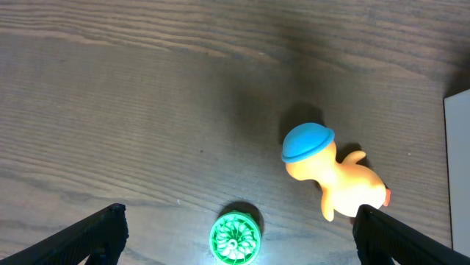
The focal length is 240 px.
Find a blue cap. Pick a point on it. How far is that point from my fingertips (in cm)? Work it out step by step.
Where the fingertips would meet: pixel (234, 217), depth ≈ 9.5 cm
Blue cap: pixel (309, 138), depth ≈ 21.3 cm
Forward = object depth − fingertip depth = 21.3 − 9.5 = 11.8 cm
Right of the fingertips ≈ 6.6 cm
Down from the fingertips ≈ -2.9 cm
Distance = √(forward² + right² + down²) = √(11.8² + 6.6² + (-2.9)²) = 13.8 cm
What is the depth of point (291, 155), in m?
0.217
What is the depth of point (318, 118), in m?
0.264
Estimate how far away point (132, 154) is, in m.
0.285
